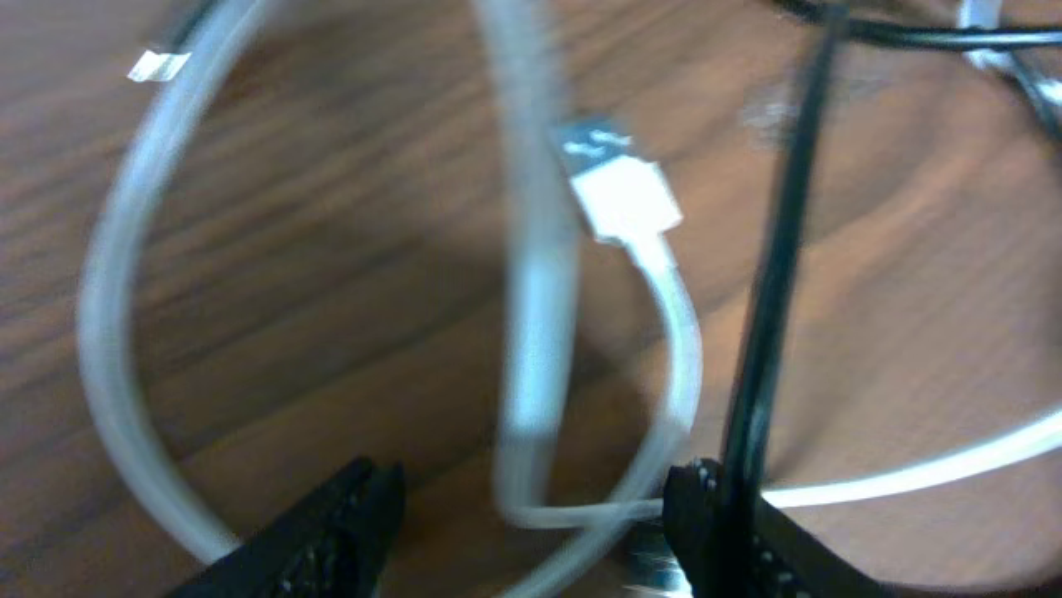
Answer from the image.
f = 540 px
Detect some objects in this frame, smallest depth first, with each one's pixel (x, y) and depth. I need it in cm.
black cable: [742, 402]; 10.7 cm
white USB cable: [626, 200]; 11.1 cm
white USB cable: [624, 198]; 11.1 cm
black cable: [872, 32]; 12.6 cm

